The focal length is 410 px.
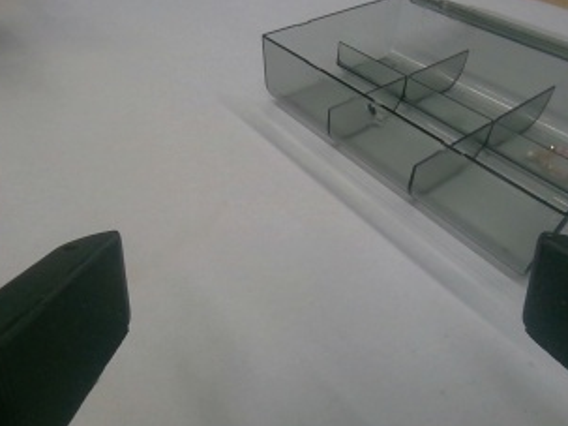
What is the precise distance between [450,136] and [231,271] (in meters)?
0.15

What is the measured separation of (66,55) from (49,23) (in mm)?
74

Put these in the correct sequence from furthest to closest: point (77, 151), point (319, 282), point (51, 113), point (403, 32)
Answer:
point (403, 32), point (51, 113), point (77, 151), point (319, 282)

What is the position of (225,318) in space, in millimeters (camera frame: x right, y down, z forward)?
(-23, 41, 160)

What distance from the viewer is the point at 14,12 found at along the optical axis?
38.1cm

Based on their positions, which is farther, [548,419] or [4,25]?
[4,25]

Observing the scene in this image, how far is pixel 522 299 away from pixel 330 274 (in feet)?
0.26

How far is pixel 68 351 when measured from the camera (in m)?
0.07

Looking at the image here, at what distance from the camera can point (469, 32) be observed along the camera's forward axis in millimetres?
261

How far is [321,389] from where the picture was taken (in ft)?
0.46

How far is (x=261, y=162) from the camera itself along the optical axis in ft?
0.75

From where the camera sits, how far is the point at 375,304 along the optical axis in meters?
0.16

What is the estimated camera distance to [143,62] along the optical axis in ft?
1.02

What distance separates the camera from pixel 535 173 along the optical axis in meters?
0.20

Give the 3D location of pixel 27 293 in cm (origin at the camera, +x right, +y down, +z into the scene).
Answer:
(-4.0, 1.3, 6.3)

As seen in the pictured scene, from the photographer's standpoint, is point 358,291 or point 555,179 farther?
point 555,179

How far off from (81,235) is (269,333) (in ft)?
0.33

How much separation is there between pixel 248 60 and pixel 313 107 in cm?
11.0

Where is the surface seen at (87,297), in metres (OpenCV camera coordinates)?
(-0.035, 0.015, 0.072)

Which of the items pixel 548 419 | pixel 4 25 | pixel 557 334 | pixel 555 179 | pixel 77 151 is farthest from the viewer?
pixel 4 25

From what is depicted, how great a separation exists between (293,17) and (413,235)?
26.9 centimetres

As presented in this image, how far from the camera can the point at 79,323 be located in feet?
0.23

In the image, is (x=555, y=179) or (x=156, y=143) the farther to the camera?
(x=156, y=143)
